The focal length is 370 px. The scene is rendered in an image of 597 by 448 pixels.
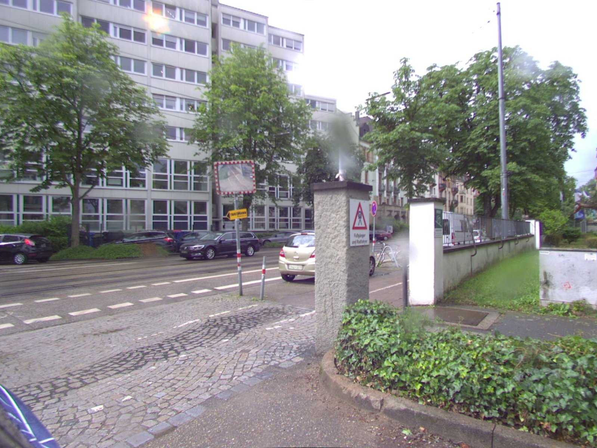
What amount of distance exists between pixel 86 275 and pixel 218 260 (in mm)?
6966

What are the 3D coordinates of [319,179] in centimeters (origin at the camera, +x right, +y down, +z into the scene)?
(215, -449, 3807)

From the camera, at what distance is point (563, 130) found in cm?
2810

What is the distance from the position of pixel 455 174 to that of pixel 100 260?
31863mm

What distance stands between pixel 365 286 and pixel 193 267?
341 inches

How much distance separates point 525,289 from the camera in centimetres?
728

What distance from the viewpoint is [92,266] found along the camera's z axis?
1714 centimetres

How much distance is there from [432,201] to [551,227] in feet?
71.0

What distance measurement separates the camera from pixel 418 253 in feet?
21.6

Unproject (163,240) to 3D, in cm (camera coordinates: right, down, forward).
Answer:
(-838, 99, 2342)

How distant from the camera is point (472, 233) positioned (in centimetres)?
943

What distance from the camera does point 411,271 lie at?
666 centimetres

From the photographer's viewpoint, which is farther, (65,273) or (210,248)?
(210,248)

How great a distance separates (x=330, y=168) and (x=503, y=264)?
26.6 metres

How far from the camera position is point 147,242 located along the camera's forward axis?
76.3ft

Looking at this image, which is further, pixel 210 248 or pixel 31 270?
pixel 210 248

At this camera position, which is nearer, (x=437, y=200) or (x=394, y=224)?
(x=437, y=200)

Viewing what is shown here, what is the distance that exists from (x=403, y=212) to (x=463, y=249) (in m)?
61.3

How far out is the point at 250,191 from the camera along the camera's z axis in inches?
332

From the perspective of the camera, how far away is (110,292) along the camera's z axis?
9.68 m

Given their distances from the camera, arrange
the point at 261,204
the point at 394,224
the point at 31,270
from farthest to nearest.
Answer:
the point at 394,224 → the point at 261,204 → the point at 31,270

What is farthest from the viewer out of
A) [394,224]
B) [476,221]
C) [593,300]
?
[394,224]

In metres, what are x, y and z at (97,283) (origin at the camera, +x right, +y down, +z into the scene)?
(-5.96, 1.71, 11.30)
